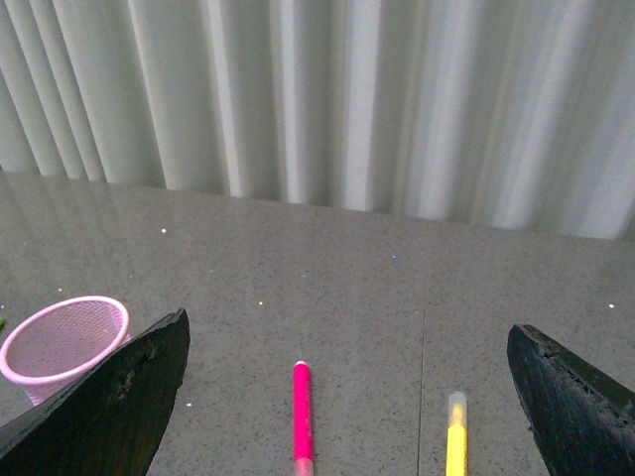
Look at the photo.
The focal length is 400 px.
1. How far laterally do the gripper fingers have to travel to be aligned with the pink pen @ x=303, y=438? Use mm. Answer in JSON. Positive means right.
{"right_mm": -20}
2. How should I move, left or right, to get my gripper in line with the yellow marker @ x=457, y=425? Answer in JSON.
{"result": "right"}
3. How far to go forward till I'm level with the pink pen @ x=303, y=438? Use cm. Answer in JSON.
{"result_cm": 12.3}
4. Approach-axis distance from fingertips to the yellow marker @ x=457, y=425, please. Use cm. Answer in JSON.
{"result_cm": 13.4}
